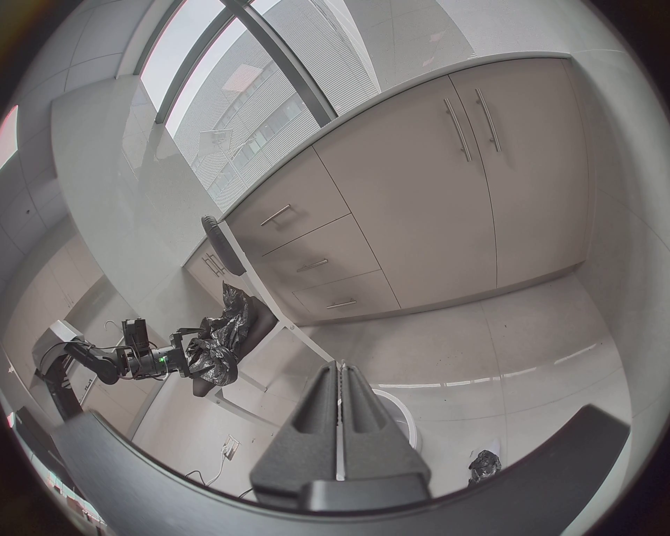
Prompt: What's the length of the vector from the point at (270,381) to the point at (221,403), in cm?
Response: Roughly 51.0 centimeters

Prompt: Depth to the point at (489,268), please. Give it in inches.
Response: Roughly 18.8 inches

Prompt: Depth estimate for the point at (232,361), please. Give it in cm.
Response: Roughly 41.8 centimeters

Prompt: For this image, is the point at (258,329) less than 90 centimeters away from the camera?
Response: Yes

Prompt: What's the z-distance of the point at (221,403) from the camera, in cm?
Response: Roughly 43.1 centimeters

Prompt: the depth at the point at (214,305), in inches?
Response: Roughly 46.4 inches

